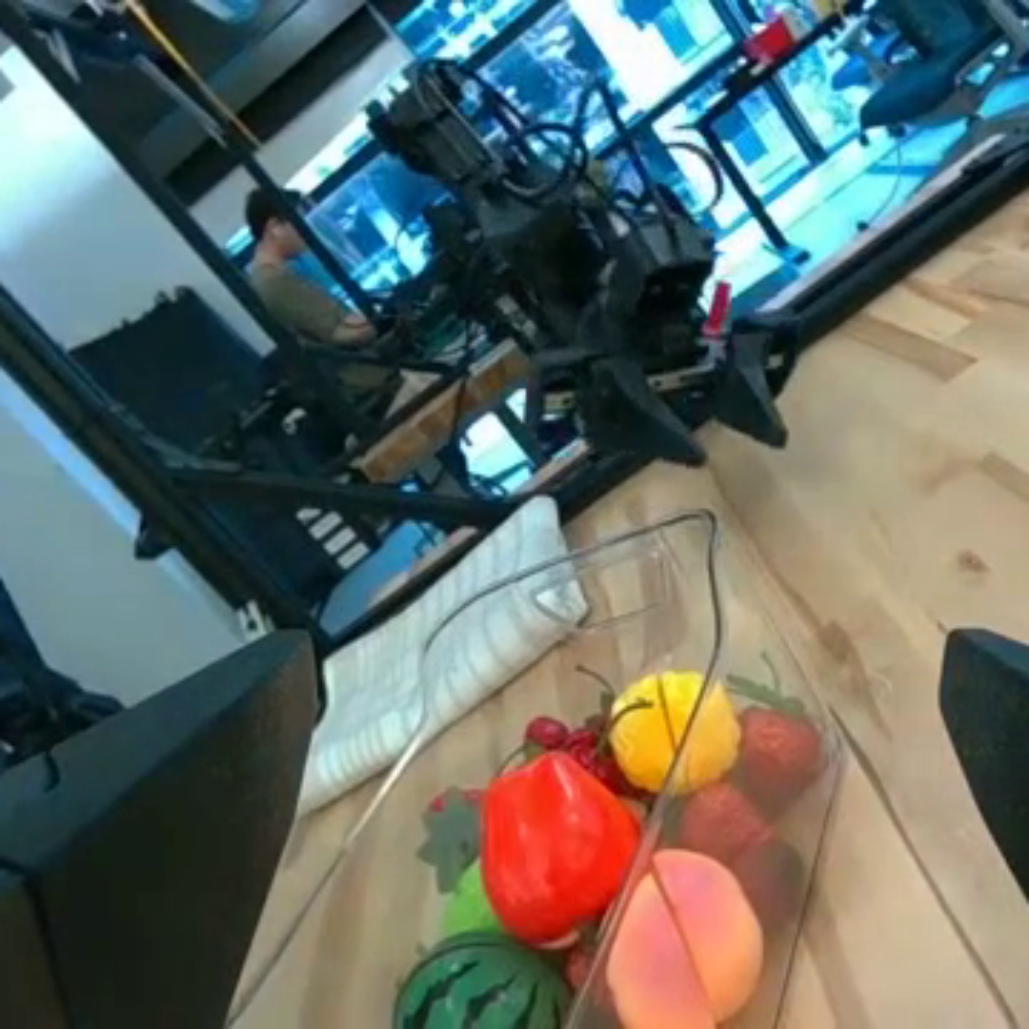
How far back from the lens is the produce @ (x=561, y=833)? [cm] 30.5
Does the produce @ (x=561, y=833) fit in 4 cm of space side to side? no
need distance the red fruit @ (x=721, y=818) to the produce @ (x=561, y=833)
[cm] 6.3
